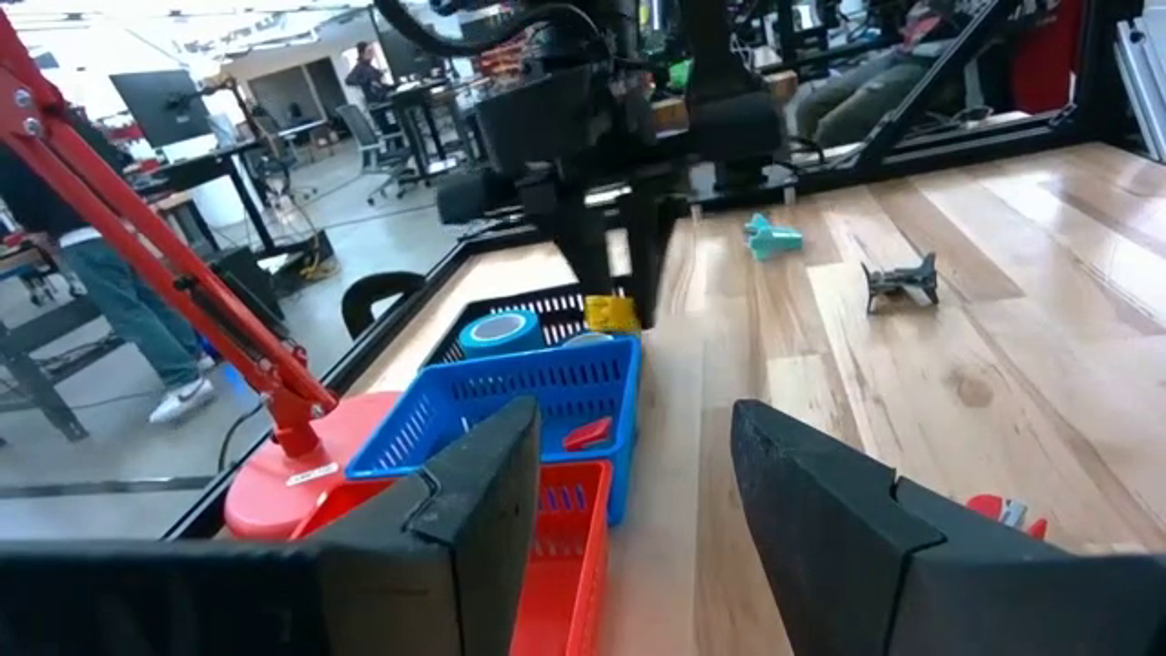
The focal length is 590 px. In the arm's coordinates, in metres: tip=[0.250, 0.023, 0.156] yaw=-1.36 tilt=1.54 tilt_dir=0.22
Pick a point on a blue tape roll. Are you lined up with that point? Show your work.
Blue tape roll: at (496, 328)
Where the gripper would land if it went straight down: below the picture
Error right in the picture: about -0.104 m
Error up in the picture: about 0.327 m
Picture right, in the arm's axes = (cos(yaw), sin(yaw)) = (cos(-1.36), sin(-1.36)) = (0.209, -0.978)
Picture up, in the arm's axes = (-sin(yaw), cos(yaw)) = (0.978, 0.209)
Move = error right * picture right + error up * picture up = -0.104 * (0.209, -0.978) + 0.327 * (0.978, 0.209) = (0.298, 0.170) m
Goal = tip + move = (0.250, 0.023) + (0.298, 0.170) = (0.548, 0.193) m
Distance to move = sqrt(0.298^2 + 0.170^2) = 0.343 m
Lined up (within 0.02 m)? 0.343 >= 0.02, so no
